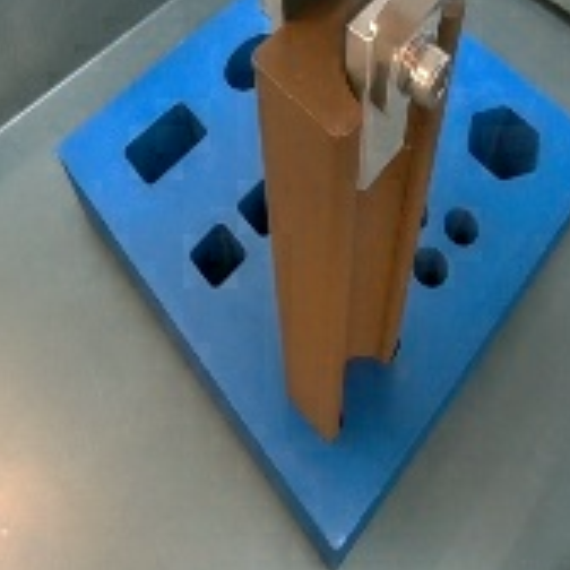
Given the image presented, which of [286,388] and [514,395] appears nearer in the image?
[286,388]

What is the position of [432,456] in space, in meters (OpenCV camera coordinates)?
(0.078, 0.068, 0.282)

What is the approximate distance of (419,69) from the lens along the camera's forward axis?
0.105 metres

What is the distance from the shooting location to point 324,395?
20.8 cm

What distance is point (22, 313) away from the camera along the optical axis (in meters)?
0.325

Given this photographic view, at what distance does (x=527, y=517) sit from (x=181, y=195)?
0.220 metres

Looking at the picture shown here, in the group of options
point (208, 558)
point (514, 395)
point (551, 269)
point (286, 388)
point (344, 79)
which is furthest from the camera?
point (551, 269)

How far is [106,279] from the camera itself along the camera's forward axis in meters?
0.331

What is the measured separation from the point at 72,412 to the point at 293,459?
0.450 feet

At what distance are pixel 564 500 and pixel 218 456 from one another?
0.180 m

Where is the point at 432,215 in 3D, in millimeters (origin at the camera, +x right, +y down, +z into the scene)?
(79, -28, 279)

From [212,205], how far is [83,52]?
190 mm

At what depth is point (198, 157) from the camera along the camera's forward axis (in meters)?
0.299

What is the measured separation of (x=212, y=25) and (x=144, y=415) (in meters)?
0.188

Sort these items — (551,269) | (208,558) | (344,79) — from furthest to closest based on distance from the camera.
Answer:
(551,269) → (208,558) → (344,79)

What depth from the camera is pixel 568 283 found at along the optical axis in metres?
0.314

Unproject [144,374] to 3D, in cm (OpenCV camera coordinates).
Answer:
(-7.9, 3.8, 30.7)

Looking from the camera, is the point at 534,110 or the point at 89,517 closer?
the point at 89,517

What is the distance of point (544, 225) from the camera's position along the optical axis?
27.2 cm

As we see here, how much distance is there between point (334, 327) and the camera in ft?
0.566

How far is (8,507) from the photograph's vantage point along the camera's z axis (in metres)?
0.283

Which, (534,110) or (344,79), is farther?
(534,110)

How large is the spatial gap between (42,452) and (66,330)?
0.054m
